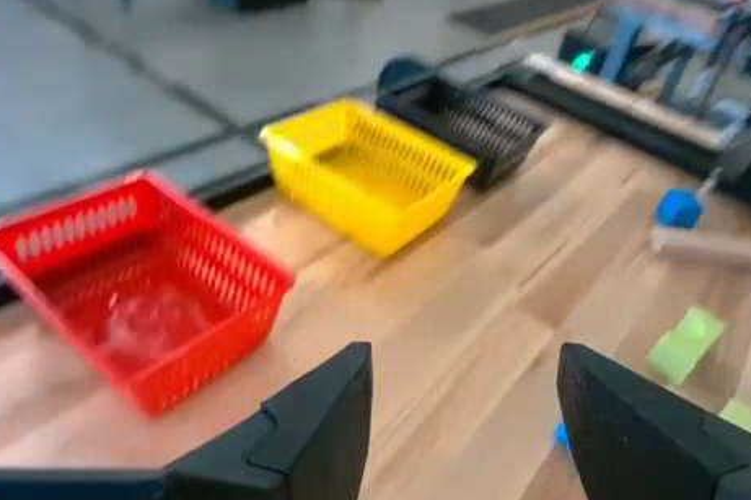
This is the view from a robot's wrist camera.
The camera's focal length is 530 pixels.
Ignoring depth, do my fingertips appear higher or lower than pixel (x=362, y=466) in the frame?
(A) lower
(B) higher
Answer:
(B)
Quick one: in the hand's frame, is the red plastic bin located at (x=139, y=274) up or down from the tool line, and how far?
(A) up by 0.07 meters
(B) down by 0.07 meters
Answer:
(B)
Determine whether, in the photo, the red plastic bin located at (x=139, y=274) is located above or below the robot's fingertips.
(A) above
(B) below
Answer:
(A)
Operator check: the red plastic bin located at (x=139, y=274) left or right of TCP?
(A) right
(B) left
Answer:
(B)
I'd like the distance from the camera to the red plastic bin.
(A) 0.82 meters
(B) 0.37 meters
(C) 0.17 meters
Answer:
(B)
